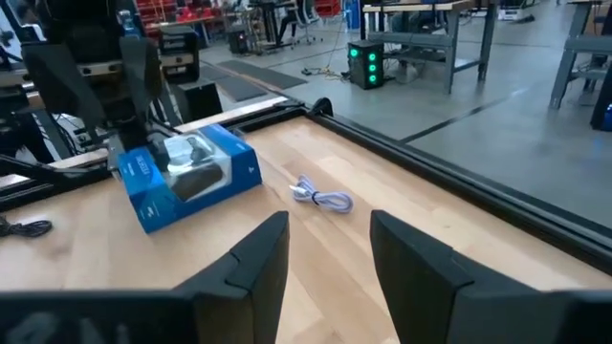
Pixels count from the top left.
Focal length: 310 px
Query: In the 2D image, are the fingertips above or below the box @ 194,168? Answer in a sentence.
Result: In the 2D image, the fingertips are below the box @ 194,168.
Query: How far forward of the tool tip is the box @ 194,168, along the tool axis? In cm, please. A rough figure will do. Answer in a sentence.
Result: Along where the gripper points, the separation between its tips and the box @ 194,168 is 33 centimetres.
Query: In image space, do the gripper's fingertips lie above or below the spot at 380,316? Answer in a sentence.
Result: The gripper's fingertips appear above the spot at 380,316 in the shot.
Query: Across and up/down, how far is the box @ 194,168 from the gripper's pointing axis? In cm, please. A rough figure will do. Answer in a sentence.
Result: To line the gripper up with the box @ 194,168 in its own frame, it should move 17 centimetres to the left and 10 centimetres down.
